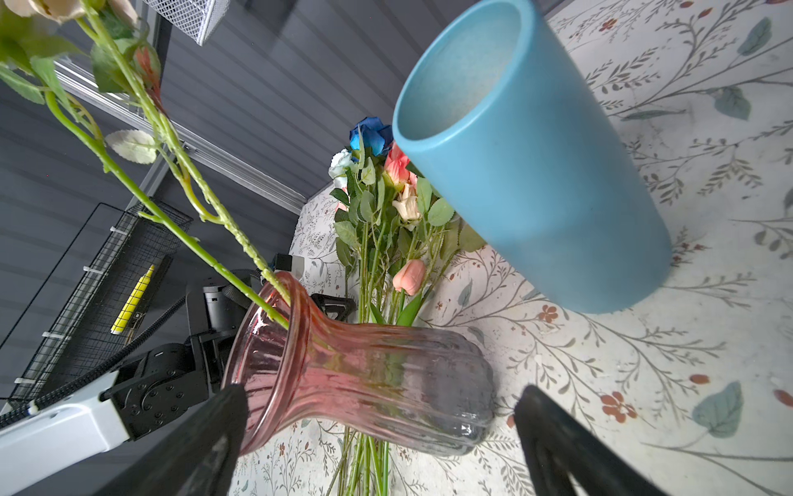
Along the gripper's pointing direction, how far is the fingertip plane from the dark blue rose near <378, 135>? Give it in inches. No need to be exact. I'd say 14 in.
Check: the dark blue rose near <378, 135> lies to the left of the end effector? yes
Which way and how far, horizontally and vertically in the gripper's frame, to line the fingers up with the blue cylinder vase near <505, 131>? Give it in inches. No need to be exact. It's 2 in to the right and 3 in up in the gripper's frame.
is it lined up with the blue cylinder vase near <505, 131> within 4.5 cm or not no
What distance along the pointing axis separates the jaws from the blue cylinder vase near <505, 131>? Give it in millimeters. 49 mm along the approach axis.
